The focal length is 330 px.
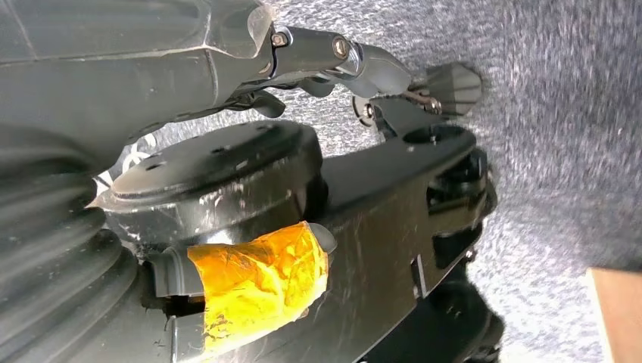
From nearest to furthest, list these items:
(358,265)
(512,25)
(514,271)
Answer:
(358,265), (512,25), (514,271)

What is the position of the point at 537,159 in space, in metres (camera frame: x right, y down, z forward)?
(0.370, -0.033, 0.553)

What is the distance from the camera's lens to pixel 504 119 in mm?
546

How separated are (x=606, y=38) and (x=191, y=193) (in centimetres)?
57.9

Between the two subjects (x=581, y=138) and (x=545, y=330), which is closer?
(x=581, y=138)

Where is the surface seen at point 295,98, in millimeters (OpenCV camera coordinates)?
(-57, -179, 726)

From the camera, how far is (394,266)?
0.173m

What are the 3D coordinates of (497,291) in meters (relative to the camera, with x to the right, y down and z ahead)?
(0.389, 0.249, 0.714)

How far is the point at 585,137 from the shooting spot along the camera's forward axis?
0.506 meters

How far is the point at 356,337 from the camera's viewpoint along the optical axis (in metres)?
0.163

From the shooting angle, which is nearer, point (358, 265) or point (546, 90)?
point (358, 265)

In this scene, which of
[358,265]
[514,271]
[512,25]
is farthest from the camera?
[514,271]

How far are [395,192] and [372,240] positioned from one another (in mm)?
27

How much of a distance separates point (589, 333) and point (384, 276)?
771 mm

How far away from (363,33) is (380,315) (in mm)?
537

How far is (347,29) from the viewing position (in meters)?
0.599

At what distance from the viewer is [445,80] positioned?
546 mm

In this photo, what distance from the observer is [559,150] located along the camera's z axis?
0.530 metres

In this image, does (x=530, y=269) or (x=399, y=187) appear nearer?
(x=399, y=187)

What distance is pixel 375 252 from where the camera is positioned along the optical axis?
0.530 feet

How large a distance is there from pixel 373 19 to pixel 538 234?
1.655ft

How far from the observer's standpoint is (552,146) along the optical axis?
0.533 m

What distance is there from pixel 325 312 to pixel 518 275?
0.681m
